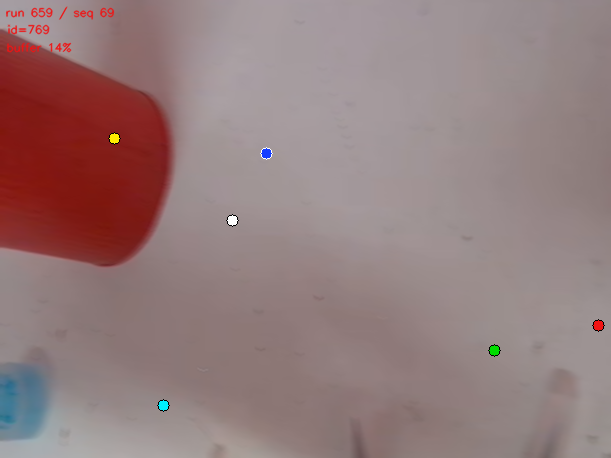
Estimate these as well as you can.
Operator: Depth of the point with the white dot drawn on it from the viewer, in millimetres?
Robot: 321
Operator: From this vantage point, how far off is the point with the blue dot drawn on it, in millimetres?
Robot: 315
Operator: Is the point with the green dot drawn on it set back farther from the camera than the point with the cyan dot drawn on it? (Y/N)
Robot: N
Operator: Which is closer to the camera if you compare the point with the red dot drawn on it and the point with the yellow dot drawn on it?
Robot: point with the red dot drawn on it
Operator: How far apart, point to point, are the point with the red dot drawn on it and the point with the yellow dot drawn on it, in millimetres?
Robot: 244
